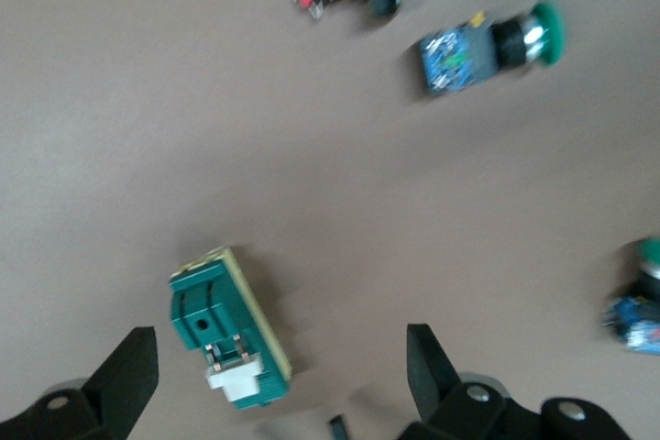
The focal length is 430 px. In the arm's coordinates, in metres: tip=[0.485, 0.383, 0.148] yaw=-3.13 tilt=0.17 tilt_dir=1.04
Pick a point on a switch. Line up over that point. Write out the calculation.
Switch: at (226, 330)
Going straight down, the gripper lands at: (311, 206)
Error right in the image ≈ -0.057 m
Error up in the image ≈ -0.075 m
Image right, in the arm's axes = (cos(yaw), sin(yaw)) = (cos(-3.13), sin(-3.13)) = (-1.000, -0.012)
Image up, in the arm's axes = (-sin(yaw), cos(yaw)) = (0.012, -1.000)
Move = error right × image right + error up × image up = -0.057 × (-1.000, -0.012) + (-0.075) × (0.012, -1.000) = (0.056, 0.076) m
Goal = tip + move = (0.485, 0.383) + (0.056, 0.076) = (0.541, 0.459) m
Distance to move = √(0.056² + 0.076²) = 0.094 m
Lined up to begin with (within 0.02 m)? 0.094 ≥ 0.02, so no
